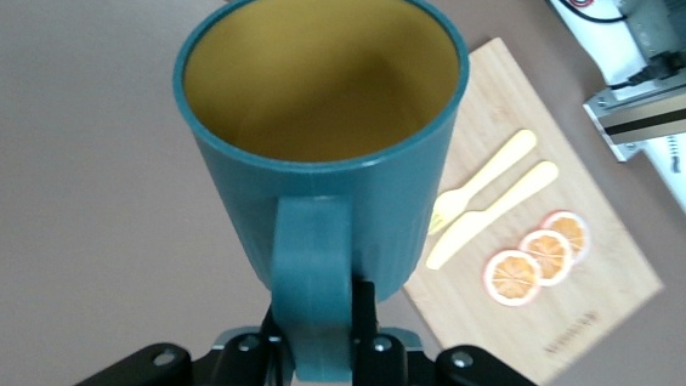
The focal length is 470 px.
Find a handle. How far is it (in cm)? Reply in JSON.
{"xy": [311, 250], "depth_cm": 10.5}
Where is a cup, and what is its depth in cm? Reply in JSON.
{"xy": [319, 86], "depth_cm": 17.7}
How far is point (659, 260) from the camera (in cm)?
53.1
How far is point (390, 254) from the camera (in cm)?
14.4
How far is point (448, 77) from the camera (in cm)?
14.1
